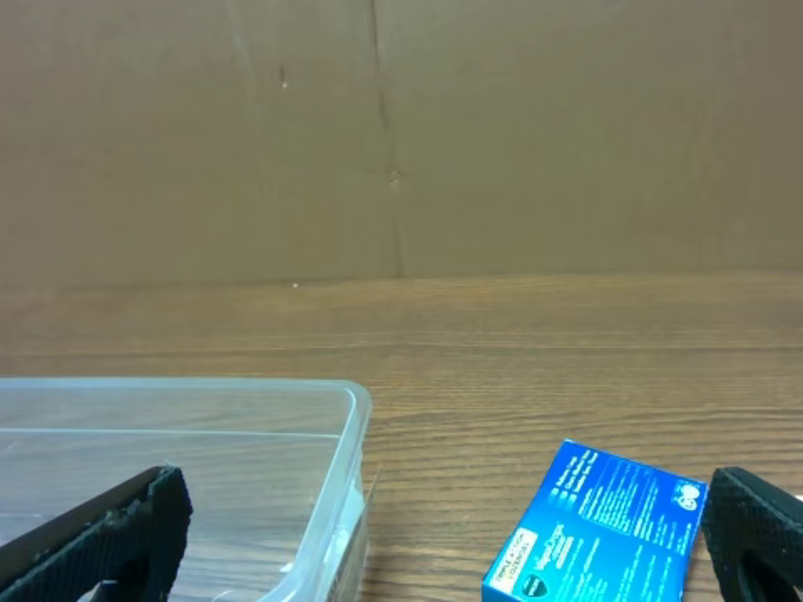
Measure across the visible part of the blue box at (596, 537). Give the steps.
Physical size ≈ 7.8 cm
Opposite edges: (522, 520), (688, 560)
Size in the image = √((688 - 522)² + (560 - 520)²) = 171 px
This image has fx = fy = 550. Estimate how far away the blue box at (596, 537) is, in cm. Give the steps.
Distance = focal length × physical size / size in the image = 550 × 7.8 / 171 = 25.1 cm
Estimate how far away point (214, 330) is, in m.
0.558
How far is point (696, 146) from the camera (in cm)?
54.7
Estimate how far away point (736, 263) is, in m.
0.600
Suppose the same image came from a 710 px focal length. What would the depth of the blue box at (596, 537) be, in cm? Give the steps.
Distance = focal length × physical size / size in the image = 710 × 7.8 / 171 = 32.4 cm
